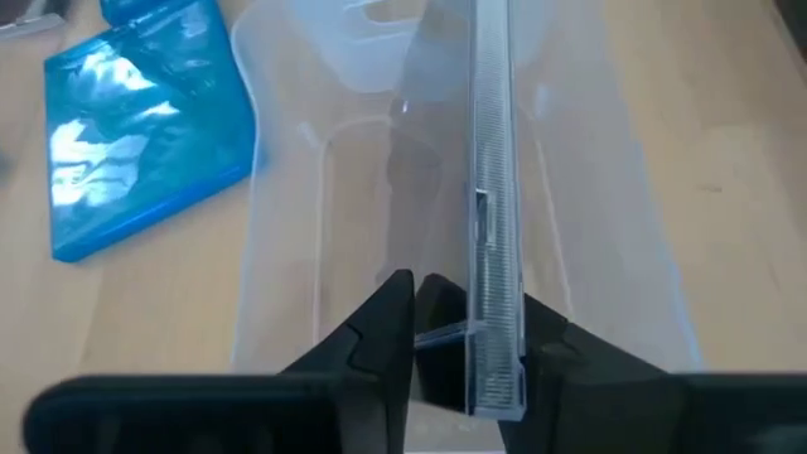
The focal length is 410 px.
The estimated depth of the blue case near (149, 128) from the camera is 25.6 cm.
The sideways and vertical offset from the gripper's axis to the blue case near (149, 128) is 17.1 cm to the left and 2.4 cm up.
